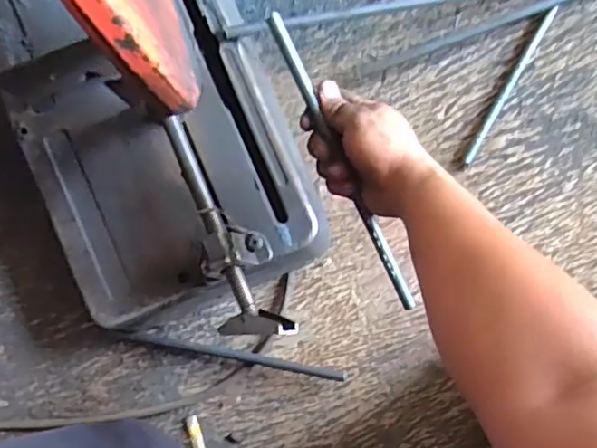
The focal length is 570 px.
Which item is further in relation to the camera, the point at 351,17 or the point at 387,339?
the point at 351,17

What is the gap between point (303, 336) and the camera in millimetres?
656

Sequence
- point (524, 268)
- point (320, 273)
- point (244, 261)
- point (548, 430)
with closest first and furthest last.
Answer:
point (548, 430), point (524, 268), point (244, 261), point (320, 273)

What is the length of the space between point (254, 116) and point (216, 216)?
0.392ft

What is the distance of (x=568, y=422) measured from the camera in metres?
0.23

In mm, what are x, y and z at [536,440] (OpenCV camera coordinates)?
(114, 104, 246)

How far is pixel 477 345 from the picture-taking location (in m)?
0.30

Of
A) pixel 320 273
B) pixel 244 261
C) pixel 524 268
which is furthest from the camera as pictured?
pixel 320 273

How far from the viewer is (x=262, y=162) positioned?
2.049 ft

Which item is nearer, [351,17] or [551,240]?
[551,240]

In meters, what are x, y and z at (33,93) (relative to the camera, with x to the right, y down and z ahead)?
(-0.259, -0.126, 0.670)

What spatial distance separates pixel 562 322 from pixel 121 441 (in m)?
0.45

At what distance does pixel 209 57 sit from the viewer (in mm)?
652

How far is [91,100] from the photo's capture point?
665 mm

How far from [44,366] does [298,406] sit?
291mm

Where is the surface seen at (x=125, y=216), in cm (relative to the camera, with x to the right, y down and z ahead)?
(-17.1, -0.3, 64.2)

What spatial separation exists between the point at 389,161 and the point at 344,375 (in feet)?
0.94

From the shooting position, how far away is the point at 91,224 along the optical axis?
0.65m

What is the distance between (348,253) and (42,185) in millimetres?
323

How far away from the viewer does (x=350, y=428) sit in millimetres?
628

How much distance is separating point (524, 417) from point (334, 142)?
29.6cm

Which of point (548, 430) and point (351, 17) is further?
point (351, 17)

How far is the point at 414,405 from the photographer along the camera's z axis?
617mm
